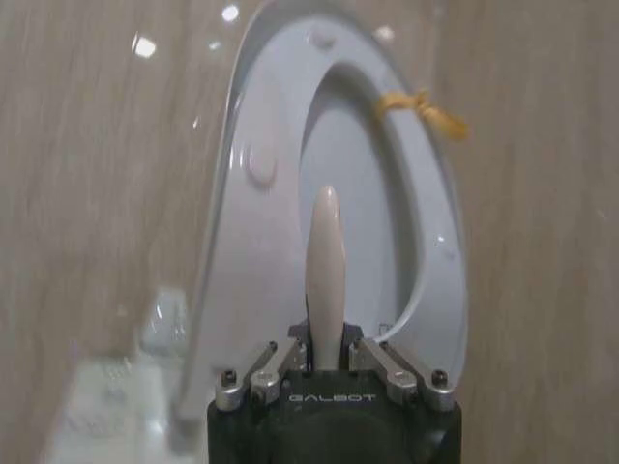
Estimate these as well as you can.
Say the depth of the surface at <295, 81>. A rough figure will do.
16 in
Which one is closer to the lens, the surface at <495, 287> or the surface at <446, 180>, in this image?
the surface at <446, 180>
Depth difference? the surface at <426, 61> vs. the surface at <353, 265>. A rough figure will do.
20 in
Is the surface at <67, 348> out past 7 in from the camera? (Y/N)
Y
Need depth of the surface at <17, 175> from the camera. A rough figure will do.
18 in
